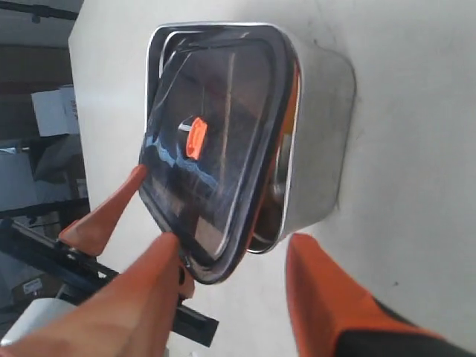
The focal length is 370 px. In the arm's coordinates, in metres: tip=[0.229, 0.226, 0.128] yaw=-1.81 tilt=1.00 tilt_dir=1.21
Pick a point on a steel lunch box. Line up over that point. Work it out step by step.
Steel lunch box: pixel (320, 134)
Spot straight below the gripper: (458, 190)
Error right in the picture ≈ -0.073 m
Error up in the picture ≈ 0.020 m
Picture right, in the arm's axes = (cos(yaw), sin(yaw)) = (cos(-1.81), sin(-1.81)) = (-0.237, -0.972)
Picture up, in the arm's axes = (-sin(yaw), cos(yaw)) = (0.972, -0.237)
Move = error right * picture right + error up * picture up = -0.073 * (-0.237, -0.972) + 0.020 * (0.972, -0.237) = (0.037, 0.066) m
New position = tip + move = (0.229, 0.226) + (0.037, 0.066) = (0.266, 0.292) m
Distance to move = sqrt(0.037^2 + 0.066^2) = 0.076 m
Lined up already (within 0.02 m)? 0.076 >= 0.02, so no
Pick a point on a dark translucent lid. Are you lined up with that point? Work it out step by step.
Dark translucent lid: pixel (215, 141)
Spot straight below the gripper: (458, 190)
Error right in the picture ≈ -0.109 m
Error up in the picture ≈ 0.015 m
Picture right, in the arm's axes = (cos(yaw), sin(yaw)) = (cos(-1.81), sin(-1.81)) = (-0.237, -0.972)
Picture up, in the arm's axes = (-sin(yaw), cos(yaw)) = (0.972, -0.237)
Move = error right * picture right + error up * picture up = -0.109 * (-0.237, -0.972) + 0.015 * (0.972, -0.237) = (0.040, 0.102) m
New position = tip + move = (0.229, 0.226) + (0.040, 0.102) = (0.269, 0.328) m
Distance to move = sqrt(0.040^2 + 0.102^2) = 0.110 m
Lined up (within 0.02 m)? 0.110 >= 0.02, so no
